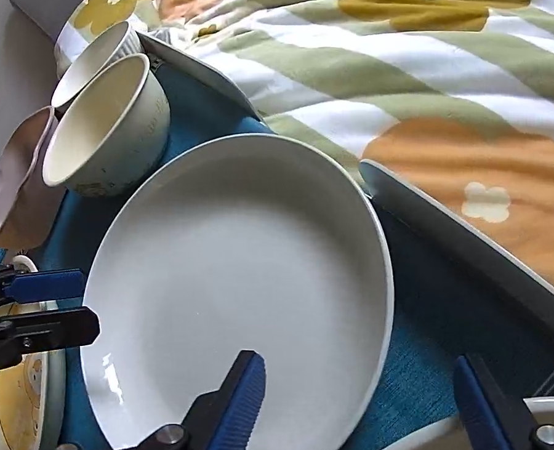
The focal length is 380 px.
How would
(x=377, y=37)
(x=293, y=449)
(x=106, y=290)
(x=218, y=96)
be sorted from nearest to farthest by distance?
(x=293, y=449) < (x=106, y=290) < (x=218, y=96) < (x=377, y=37)

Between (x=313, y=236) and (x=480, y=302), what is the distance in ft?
0.268

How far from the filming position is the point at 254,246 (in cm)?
19.5

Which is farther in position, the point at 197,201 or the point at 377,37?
the point at 377,37

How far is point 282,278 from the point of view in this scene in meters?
0.182

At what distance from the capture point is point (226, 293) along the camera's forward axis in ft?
0.632

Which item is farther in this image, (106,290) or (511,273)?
(106,290)

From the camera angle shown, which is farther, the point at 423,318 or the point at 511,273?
the point at 423,318

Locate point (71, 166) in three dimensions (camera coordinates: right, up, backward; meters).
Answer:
(-0.172, 0.051, -0.278)

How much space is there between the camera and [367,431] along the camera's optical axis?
141mm

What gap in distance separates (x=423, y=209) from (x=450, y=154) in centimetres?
27.1

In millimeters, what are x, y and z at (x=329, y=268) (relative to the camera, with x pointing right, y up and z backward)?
(24, -19, -168)

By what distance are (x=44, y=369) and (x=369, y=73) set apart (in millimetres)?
465

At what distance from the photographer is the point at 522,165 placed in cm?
32.8

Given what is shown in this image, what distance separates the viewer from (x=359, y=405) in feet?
0.417

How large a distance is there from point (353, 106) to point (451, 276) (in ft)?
1.140

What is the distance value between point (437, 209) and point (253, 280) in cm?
9.8

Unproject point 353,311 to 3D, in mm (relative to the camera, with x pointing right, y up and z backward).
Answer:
(32, -36, -153)

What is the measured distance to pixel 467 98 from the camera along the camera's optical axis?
380 millimetres

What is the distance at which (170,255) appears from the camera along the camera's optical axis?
215mm

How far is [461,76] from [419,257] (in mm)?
339

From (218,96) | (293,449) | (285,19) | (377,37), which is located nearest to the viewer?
(293,449)

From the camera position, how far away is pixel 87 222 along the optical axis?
301 mm
